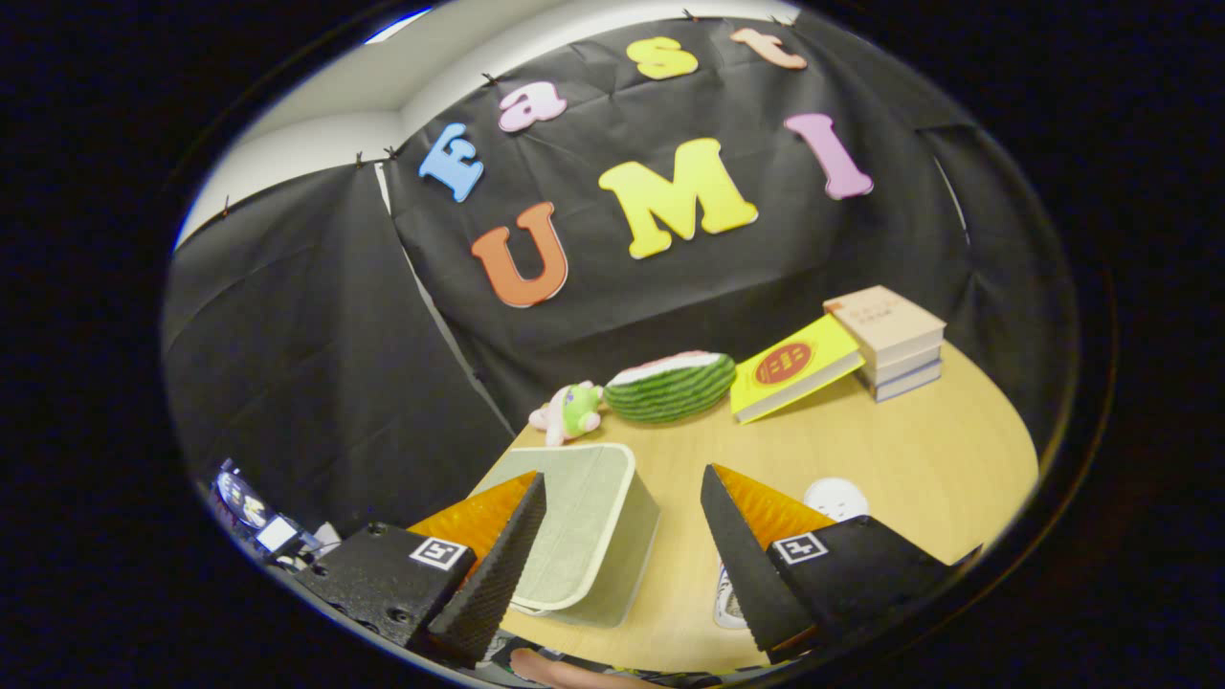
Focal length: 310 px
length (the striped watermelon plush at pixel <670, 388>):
282mm
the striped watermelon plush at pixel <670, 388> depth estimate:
585mm
